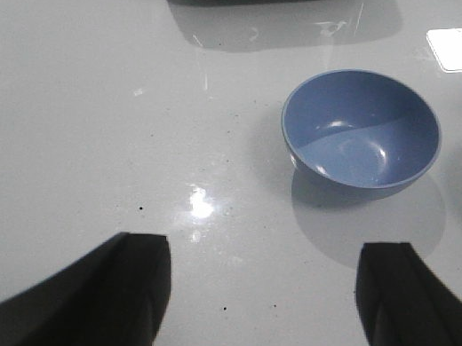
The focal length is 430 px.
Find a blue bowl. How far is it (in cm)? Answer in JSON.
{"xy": [362, 134], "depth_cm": 43.0}
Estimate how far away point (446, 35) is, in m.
0.53
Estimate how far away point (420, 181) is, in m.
0.40
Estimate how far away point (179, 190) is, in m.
0.39
